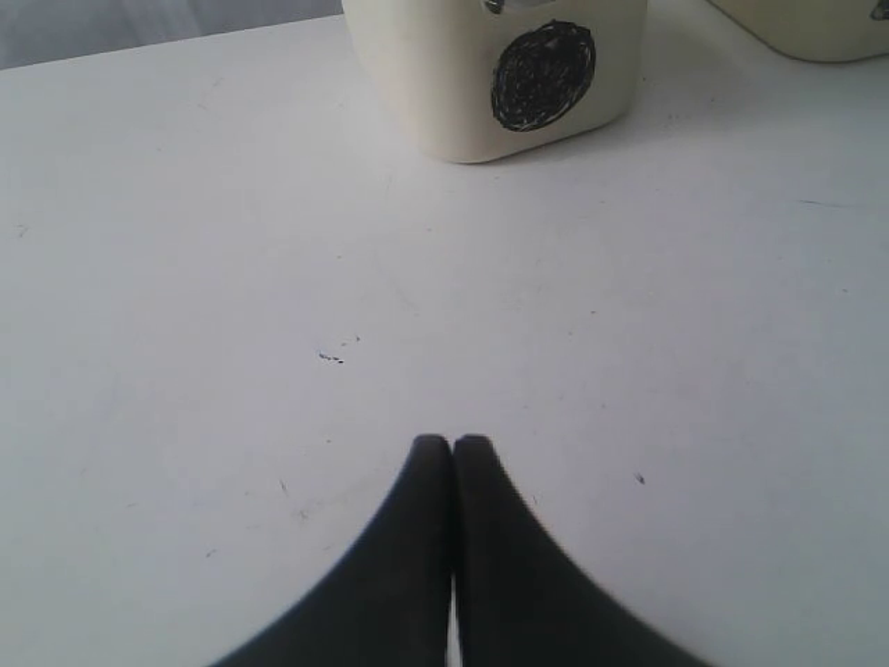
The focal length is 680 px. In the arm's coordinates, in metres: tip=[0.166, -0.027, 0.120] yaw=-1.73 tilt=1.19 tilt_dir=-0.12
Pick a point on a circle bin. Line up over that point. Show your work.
Circle bin: pixel (500, 77)
Going straight down, the gripper lands: below the image
Offset right in the image ≈ 0.025 m
Offset up in the image ≈ 0.292 m
Image right, in the arm's axes = (cos(yaw), sin(yaw)) = (cos(-1.73), sin(-1.73)) = (-0.159, -0.987)
Image up, in the arm's axes = (-sin(yaw), cos(yaw)) = (0.987, -0.159)
Move = offset right × image right + offset up × image up = 0.025 × (-0.159, -0.987) + 0.292 × (0.987, -0.159) = (0.284, -0.071) m
New position = tip + move = (0.166, -0.027) + (0.284, -0.071) = (0.450, -0.098) m
Length of the move = √(0.284² + (-0.071)²) = 0.293 m
Lined up before moving (within 0.02 m)? 0.293 ≥ 0.02, so no
